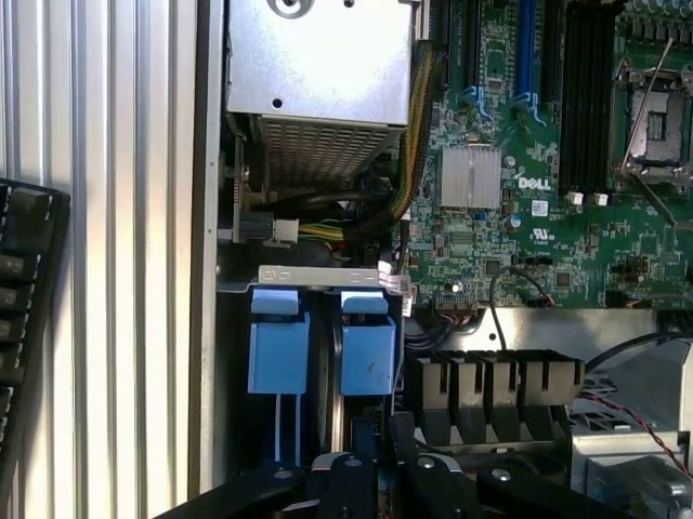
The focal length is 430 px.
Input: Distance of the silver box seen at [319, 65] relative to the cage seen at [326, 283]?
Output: approximately 7.5 centimetres
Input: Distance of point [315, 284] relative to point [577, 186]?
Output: approximately 24.6 centimetres
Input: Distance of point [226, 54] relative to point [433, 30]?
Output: approximately 20.6 centimetres
